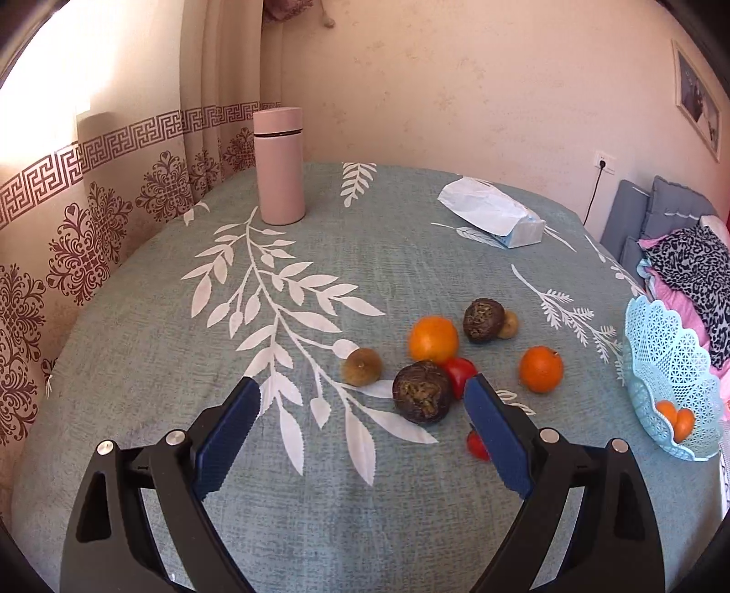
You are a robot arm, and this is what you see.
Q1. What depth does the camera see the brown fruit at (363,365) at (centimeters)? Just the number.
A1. 18.4

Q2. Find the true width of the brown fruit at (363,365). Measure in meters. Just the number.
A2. 0.028

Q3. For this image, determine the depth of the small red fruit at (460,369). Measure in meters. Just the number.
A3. 0.181

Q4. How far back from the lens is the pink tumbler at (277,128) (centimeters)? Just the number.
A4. 28.2

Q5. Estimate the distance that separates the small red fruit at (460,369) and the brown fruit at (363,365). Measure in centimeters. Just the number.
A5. 6.6

